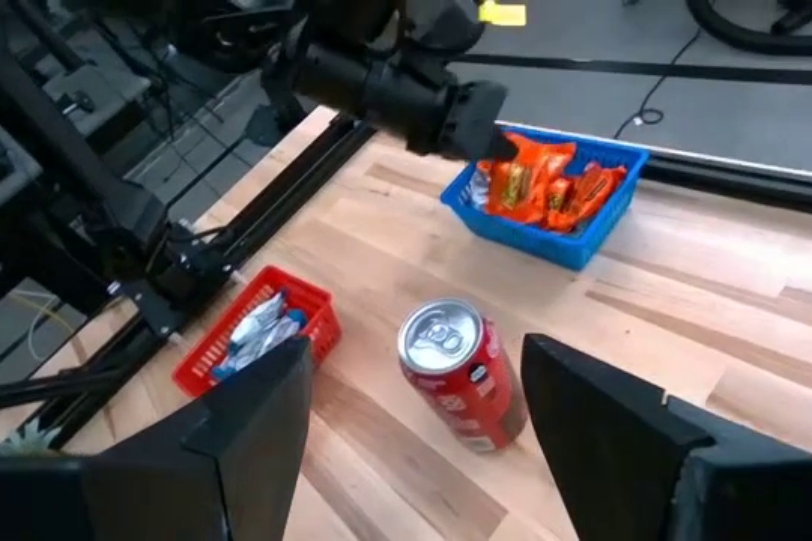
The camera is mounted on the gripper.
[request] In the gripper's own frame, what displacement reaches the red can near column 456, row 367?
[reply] Right: 0.034 metres, then down: 0.097 metres, then forward: 0.151 metres.
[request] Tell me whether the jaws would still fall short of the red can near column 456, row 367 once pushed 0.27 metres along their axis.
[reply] Nope.
